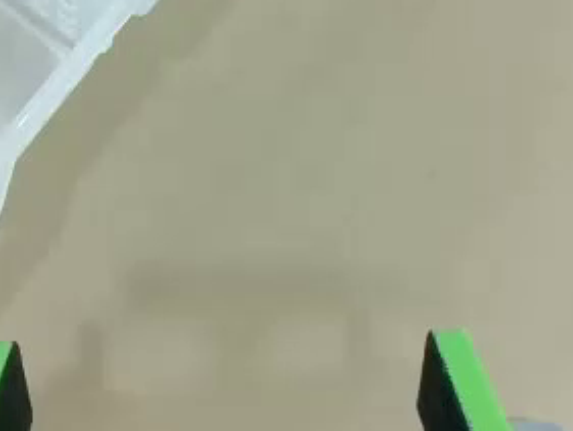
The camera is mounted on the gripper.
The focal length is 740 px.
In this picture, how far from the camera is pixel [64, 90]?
I'd say 18.2 cm.
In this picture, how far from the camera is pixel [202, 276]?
I'd say 26.2 cm.
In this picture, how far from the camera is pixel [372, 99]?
I'd say 28.1 cm.
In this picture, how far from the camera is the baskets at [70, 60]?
I'd say 18.2 cm.
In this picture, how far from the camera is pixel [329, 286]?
I'd say 27.4 cm.
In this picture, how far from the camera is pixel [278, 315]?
I'd say 26.8 cm.
